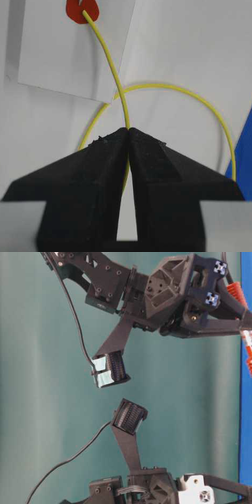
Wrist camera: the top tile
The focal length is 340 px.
depth of the surface at (9, 63) (centimeters): 20.3
depth reading for the surface at (233, 53) (centimeters): 20.2
the surface at (93, 17) distance from the surface at (154, 53) (centimeters): 4.4
the surface at (93, 17) depth (from camera) (centimeters): 17.6
the surface at (103, 84) depth from viewpoint (centimeters): 19.2
camera range to the surface at (194, 99) (centimeters): 21.4
the surface at (131, 90) depth from viewpoint (centimeters): 21.1
